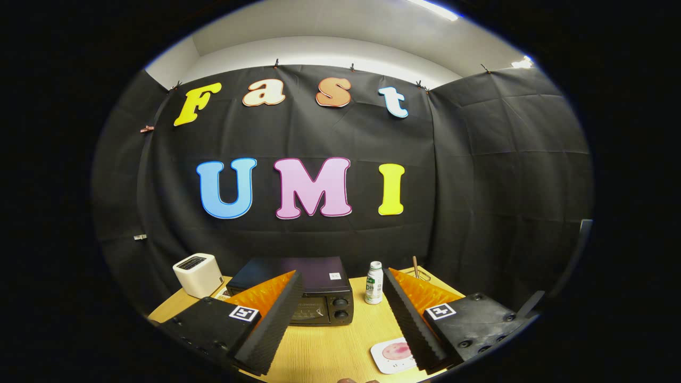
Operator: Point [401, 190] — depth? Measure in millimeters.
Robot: Approximately 958 mm.
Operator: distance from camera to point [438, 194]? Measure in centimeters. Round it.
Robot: Maybe 103 cm.
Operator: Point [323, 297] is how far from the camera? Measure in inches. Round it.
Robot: Roughly 14 in from the viewpoint.
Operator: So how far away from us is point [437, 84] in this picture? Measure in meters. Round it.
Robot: Roughly 1.17 m.
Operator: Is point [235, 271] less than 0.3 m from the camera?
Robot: No.
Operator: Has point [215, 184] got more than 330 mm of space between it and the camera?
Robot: Yes.
